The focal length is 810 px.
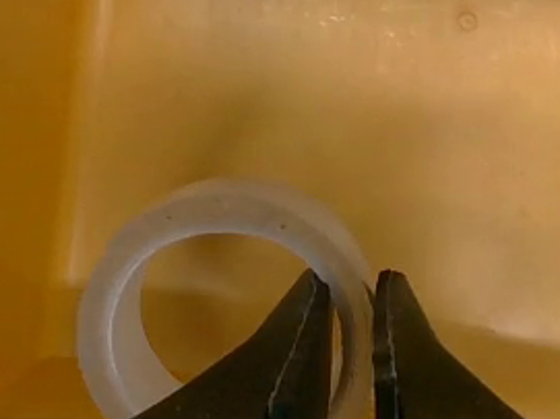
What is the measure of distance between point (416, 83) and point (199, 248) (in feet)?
0.218

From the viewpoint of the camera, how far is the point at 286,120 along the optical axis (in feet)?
0.652

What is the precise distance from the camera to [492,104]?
195 mm

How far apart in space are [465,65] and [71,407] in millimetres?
120

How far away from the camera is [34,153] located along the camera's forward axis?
0.177m

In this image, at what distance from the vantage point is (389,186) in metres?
0.198

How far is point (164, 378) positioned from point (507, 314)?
0.279ft

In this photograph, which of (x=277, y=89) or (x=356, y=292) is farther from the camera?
(x=277, y=89)

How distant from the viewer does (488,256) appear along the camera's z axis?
198mm

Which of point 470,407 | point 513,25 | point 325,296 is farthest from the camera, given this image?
point 513,25

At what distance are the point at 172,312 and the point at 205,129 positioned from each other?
0.046 m

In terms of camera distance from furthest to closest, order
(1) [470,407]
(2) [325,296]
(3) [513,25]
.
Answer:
(3) [513,25]
(2) [325,296]
(1) [470,407]

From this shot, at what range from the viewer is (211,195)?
16.1 centimetres

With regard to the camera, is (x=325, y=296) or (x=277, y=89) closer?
(x=325, y=296)

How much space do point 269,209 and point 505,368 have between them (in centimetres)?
8.3

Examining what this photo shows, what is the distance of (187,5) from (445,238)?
0.277 feet

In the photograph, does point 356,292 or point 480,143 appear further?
point 480,143

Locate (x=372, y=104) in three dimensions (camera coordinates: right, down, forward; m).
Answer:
(0.023, -0.026, 0.197)

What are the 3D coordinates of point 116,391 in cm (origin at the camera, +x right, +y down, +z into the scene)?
(-3.1, 3.5, 16.2)

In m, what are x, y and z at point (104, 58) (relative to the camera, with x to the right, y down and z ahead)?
(-0.041, -0.036, 0.199)

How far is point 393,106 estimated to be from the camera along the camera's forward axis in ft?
0.645

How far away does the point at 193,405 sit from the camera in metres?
0.087

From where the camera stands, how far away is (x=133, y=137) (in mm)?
202
